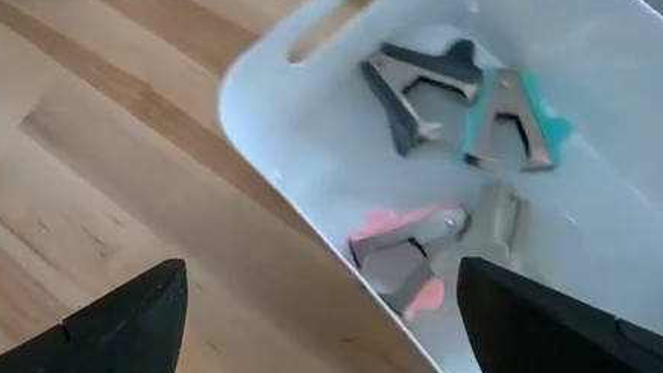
How far does the hand need to go straight ahead to be even with the silvery stapler remover seen at (398, 65), in cm? -> 14.6 cm.
For the fingers to point straight at the silvery stapler remover seen at (398, 65), how much horizontal and vertical travel is needed, in cm? -> 4.4 cm to the right, 2.9 cm up.
Moving forward 23 cm along where it's aimed, does the hand stay short of the white bin seen at (647, 214)? Answer yes or no. -> No.
